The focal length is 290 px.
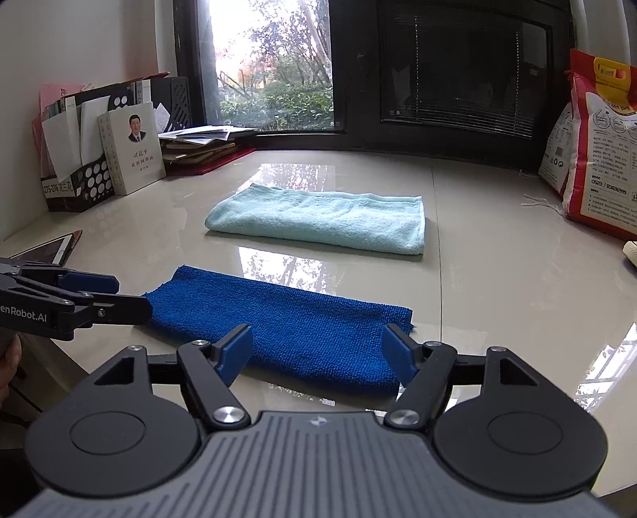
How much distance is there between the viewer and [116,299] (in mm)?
163

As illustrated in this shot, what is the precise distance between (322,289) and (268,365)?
0.116 m

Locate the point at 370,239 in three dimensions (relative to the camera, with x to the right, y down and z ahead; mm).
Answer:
(68, -23, 359)

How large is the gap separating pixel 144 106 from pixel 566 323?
1.001 meters

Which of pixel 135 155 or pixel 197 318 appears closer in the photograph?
pixel 197 318

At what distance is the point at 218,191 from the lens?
0.626m

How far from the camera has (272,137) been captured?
3.200ft

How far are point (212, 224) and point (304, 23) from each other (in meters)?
0.833

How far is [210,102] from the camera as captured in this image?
1.028 m

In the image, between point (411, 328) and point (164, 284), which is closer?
point (411, 328)

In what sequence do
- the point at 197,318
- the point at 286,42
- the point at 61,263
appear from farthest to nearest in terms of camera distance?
the point at 286,42, the point at 61,263, the point at 197,318

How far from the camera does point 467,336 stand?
0.775ft

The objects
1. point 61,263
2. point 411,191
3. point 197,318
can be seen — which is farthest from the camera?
point 411,191

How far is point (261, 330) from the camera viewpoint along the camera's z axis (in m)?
0.239

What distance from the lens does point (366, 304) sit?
251 mm

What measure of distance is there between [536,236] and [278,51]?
97.7cm

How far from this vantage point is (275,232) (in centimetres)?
39.8

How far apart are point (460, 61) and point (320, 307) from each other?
865 mm

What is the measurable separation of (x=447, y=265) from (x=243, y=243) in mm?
267

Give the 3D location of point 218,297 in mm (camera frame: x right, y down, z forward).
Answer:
(-94, 37, 280)

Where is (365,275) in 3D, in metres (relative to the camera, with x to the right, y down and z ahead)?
(0.055, 0.018, 0.325)

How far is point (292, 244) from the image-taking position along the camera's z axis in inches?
15.44

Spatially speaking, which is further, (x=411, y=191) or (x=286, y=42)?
(x=286, y=42)
